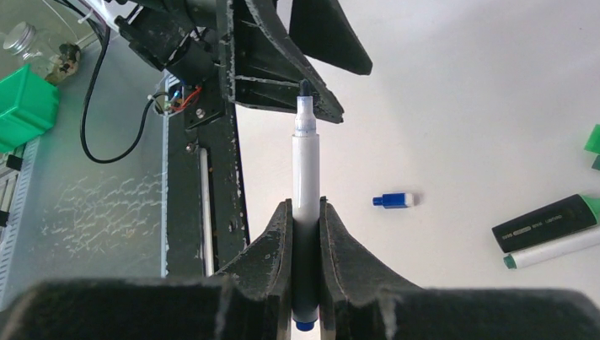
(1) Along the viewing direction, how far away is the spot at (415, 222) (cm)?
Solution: 35.4 cm.
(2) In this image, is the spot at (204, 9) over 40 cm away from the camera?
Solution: No.
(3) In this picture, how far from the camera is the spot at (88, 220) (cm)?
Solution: 57.9 cm.
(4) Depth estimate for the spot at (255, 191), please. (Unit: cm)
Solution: 45.9 cm.
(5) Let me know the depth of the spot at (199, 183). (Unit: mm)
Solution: 500 mm.
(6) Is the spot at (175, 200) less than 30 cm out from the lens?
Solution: No.
